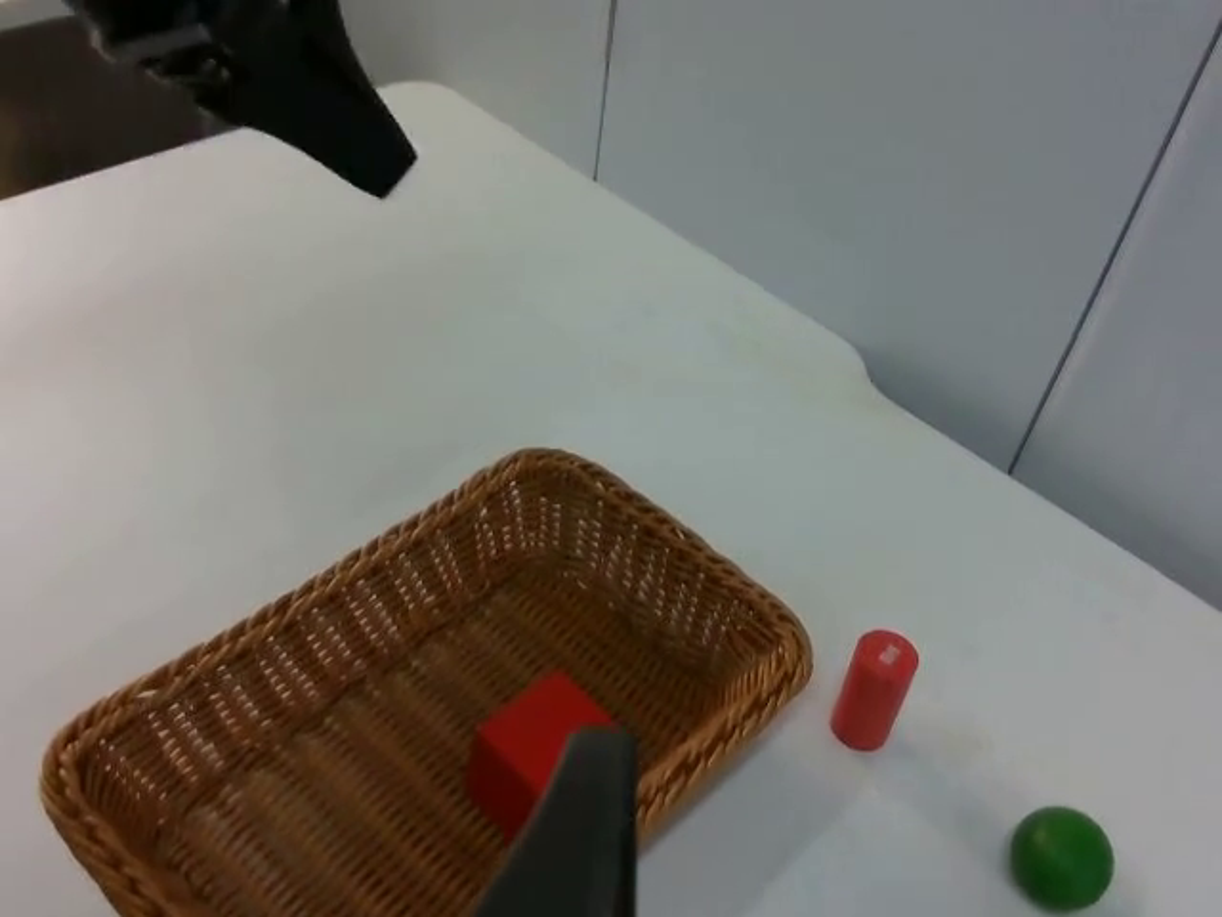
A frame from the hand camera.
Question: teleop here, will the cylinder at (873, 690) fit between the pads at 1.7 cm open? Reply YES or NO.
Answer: NO

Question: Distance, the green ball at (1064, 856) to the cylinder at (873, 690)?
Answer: 10.6 cm

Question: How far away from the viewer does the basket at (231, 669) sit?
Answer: 50.6 cm

